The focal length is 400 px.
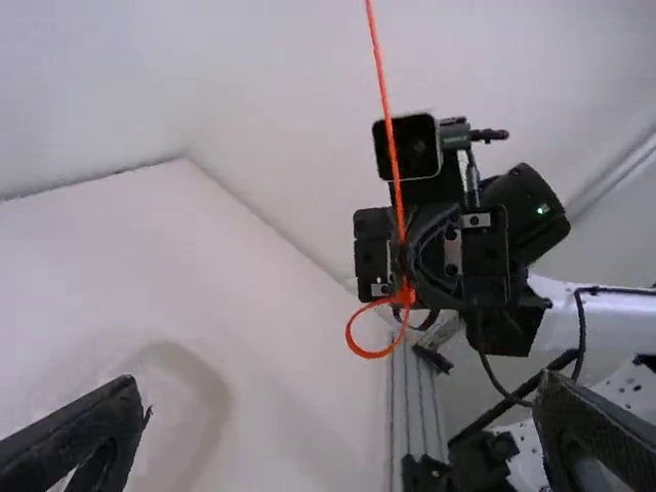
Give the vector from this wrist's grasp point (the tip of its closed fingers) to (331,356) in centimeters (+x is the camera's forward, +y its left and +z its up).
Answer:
(67.7, 1.1, -17.0)

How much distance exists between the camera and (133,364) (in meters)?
0.451

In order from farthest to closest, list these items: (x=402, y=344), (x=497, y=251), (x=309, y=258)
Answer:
(x=309, y=258) > (x=402, y=344) > (x=497, y=251)

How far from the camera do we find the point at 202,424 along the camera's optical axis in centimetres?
47.1

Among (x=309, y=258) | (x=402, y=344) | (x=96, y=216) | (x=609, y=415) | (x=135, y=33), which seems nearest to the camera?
(x=609, y=415)

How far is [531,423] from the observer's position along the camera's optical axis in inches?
19.17

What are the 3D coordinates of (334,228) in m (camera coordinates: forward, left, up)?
(1.016, 0.006, 0.055)

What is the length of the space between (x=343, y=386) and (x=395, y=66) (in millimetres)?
682

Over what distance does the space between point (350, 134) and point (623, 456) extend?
0.926m

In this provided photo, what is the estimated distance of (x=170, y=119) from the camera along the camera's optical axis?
0.814 m

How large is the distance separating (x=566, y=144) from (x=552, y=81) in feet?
0.450

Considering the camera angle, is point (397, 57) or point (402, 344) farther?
point (402, 344)

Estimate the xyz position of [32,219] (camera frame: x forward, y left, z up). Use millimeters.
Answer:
(533, 410, 40)

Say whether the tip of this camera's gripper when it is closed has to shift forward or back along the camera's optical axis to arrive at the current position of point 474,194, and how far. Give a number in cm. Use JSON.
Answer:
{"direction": "forward", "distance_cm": 21.0}

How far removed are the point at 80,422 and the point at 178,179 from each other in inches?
34.91

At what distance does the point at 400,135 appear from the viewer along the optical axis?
26.6 centimetres

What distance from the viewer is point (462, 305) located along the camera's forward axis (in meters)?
0.252

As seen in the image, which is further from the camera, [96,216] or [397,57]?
[397,57]

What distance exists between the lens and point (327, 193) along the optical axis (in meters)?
0.991

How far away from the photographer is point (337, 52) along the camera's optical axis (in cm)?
88.8

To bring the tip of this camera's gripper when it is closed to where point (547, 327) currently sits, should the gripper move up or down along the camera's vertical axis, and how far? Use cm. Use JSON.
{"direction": "down", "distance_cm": 3.6}

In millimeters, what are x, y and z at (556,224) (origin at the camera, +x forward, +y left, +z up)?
(327, -180, 21)

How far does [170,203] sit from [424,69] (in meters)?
0.611

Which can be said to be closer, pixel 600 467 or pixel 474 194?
pixel 600 467

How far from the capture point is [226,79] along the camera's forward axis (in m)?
0.915

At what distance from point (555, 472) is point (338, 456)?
56.3cm

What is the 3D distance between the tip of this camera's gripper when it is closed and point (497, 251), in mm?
199
